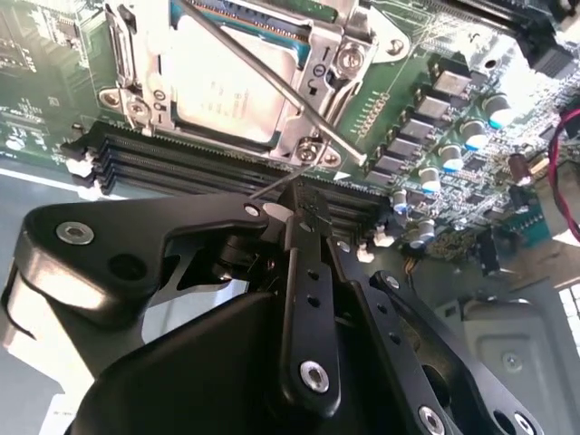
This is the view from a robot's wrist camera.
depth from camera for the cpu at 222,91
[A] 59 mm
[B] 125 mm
[B] 125 mm
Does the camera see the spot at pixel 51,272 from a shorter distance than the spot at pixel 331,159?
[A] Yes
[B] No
[A] Yes
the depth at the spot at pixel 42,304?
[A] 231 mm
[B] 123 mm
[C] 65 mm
[C] 65 mm
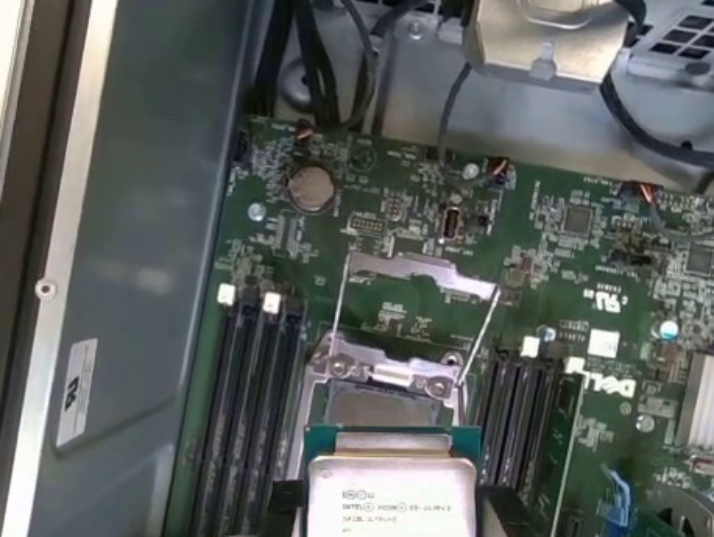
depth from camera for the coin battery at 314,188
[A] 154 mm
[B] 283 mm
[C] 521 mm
[B] 283 mm
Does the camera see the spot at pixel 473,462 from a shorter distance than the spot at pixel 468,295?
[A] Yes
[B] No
[A] Yes
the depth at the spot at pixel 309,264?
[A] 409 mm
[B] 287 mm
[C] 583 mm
[B] 287 mm
